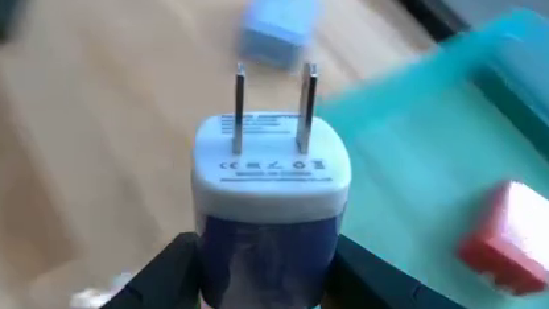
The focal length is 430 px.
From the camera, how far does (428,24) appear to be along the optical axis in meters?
0.387

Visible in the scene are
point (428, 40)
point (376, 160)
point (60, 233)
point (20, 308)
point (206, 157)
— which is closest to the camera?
point (206, 157)

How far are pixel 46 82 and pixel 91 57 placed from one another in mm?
35

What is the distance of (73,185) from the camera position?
9.27 inches

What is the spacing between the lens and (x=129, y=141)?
25.9 cm

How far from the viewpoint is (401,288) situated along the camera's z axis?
0.076m

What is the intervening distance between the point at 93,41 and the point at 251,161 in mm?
258

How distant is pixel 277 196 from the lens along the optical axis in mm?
71

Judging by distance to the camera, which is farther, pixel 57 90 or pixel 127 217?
pixel 57 90

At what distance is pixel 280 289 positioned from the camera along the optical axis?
0.270 feet

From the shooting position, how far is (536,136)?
344 mm

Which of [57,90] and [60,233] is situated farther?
[57,90]

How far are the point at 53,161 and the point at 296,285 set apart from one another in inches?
8.15

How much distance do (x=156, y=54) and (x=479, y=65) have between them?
245 millimetres

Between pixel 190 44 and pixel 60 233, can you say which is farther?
pixel 190 44

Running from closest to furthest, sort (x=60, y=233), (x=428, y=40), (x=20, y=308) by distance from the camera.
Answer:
(x=20, y=308)
(x=60, y=233)
(x=428, y=40)

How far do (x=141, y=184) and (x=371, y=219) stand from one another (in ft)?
0.477

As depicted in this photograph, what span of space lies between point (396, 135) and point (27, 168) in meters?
0.245

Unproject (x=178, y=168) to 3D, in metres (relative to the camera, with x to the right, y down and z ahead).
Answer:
(-0.059, 0.009, 0.260)

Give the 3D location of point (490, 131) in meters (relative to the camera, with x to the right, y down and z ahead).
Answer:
(0.161, -0.017, 0.343)

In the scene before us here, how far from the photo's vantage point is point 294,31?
0.304 m

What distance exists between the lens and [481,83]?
0.358 metres

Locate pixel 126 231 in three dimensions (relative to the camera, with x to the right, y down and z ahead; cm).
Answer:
(-8.4, 4.3, 23.1)
